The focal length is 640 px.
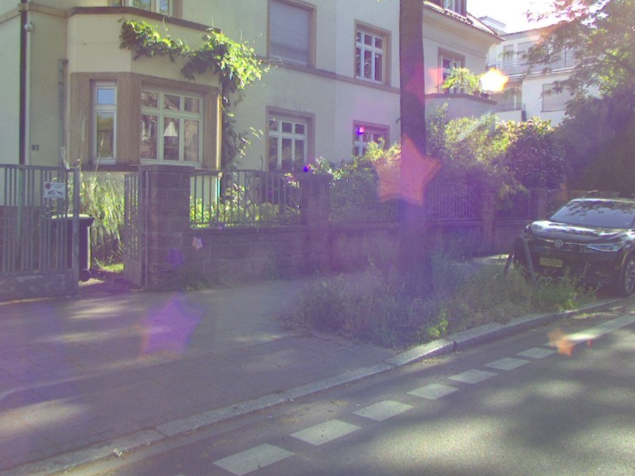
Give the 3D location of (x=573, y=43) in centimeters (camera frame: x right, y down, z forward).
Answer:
(719, -535, 1881)

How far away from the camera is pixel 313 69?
18999mm

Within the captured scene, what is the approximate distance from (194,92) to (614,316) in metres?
9.49

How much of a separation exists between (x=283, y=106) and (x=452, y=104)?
8.04 m

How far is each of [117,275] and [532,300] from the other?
617 cm

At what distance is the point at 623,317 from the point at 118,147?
944cm

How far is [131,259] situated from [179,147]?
27.3 ft

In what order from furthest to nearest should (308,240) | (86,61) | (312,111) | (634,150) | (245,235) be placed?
(634,150)
(312,111)
(86,61)
(308,240)
(245,235)

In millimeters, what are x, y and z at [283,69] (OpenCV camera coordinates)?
(-1004, -4668, 18079)

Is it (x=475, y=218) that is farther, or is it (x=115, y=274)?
(x=475, y=218)

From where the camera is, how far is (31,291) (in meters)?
7.76

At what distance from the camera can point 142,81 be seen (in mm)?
13116

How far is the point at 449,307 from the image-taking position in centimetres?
795

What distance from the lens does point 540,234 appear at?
1180 cm

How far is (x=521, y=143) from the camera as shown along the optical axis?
24.8 m

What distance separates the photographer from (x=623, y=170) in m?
27.4

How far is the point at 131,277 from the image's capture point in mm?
9767

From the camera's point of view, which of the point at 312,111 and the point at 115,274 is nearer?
the point at 115,274

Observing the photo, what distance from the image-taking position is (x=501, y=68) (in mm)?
43174

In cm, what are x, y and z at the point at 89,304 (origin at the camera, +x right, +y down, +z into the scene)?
(-280, 79, 759)

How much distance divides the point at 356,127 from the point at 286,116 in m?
3.33

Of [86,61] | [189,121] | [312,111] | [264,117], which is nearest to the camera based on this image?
[86,61]

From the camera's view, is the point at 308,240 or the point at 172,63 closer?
the point at 308,240
